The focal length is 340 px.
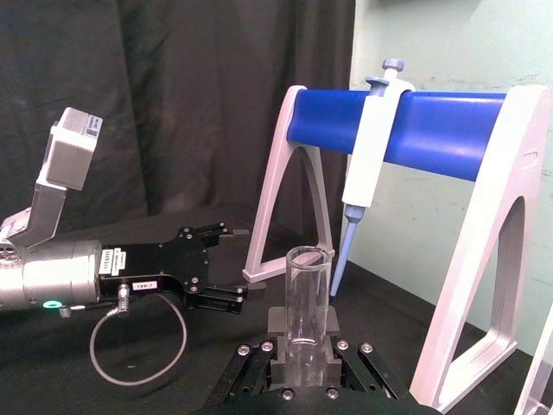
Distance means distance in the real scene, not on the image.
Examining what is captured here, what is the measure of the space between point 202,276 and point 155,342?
12.8 centimetres

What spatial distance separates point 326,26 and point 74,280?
0.715 meters

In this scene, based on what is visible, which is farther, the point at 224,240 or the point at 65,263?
the point at 224,240

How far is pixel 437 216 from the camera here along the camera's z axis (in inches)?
30.19

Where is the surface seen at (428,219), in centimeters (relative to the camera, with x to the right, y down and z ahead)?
(35.4, 2.6, 78.9)

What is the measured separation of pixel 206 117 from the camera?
0.741 metres

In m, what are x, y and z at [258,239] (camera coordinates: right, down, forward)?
(-0.025, 0.047, 0.502)

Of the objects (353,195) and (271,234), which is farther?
(271,234)

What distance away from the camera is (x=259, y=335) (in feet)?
1.326

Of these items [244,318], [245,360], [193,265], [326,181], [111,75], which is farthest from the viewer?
[326,181]

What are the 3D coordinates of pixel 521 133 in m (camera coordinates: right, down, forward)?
(0.171, -0.052, 0.234)

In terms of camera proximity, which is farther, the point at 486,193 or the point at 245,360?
the point at 486,193

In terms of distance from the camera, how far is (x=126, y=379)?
33.6cm

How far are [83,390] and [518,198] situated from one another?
427 millimetres

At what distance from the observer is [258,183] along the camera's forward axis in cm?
84.2

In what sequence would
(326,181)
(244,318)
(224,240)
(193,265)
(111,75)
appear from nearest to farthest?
(193,265)
(224,240)
(244,318)
(111,75)
(326,181)

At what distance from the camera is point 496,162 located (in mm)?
245

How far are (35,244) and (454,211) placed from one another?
2.433ft

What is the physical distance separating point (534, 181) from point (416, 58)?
1.756 ft

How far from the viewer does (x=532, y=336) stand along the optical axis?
66.2 centimetres

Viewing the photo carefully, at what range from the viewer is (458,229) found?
73.4 cm

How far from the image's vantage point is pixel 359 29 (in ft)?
2.615

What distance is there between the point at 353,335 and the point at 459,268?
0.617ft
